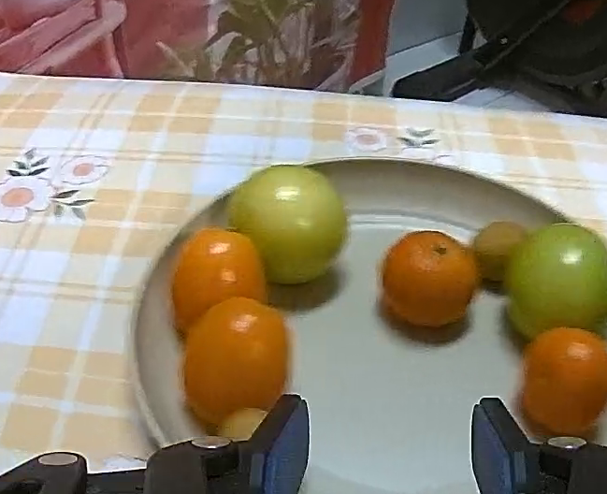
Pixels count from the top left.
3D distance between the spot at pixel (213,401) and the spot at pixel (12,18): 45.7 centimetres
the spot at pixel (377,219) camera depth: 31.6 centimetres
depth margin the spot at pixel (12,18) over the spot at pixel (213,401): 32.0 centimetres
